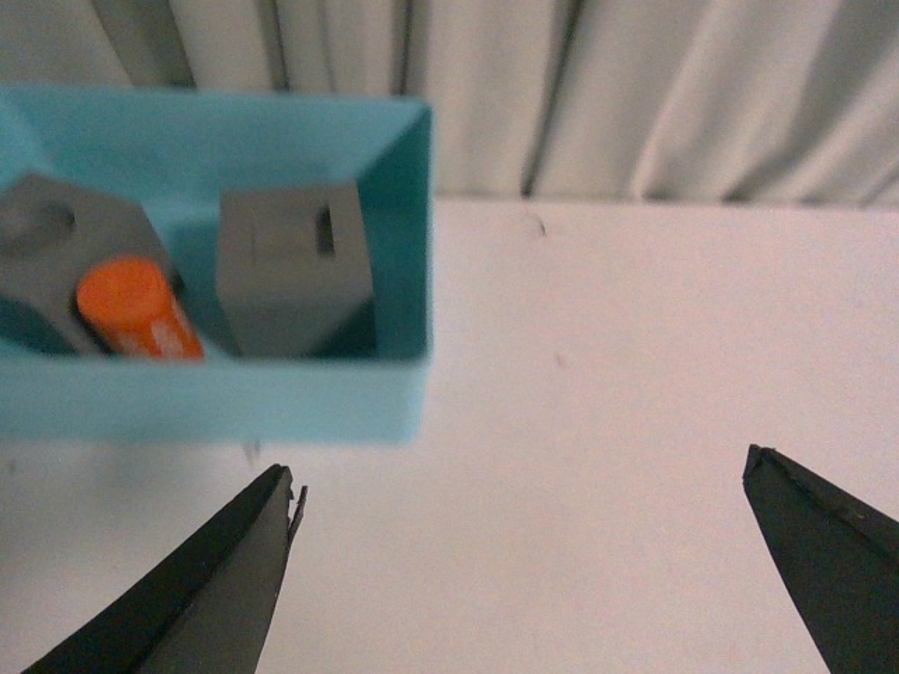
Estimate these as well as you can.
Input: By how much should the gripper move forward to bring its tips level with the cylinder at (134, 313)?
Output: 205 millimeters
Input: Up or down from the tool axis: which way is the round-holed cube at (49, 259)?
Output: Down
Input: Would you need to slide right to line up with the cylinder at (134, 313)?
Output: No
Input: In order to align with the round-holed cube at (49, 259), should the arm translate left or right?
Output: Left
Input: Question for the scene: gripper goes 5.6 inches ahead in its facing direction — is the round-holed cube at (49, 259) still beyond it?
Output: Yes
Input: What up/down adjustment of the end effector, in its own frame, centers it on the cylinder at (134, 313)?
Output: Down: 73 millimeters
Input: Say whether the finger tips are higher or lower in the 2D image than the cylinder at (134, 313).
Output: Lower
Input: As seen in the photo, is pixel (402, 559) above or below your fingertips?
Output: Below
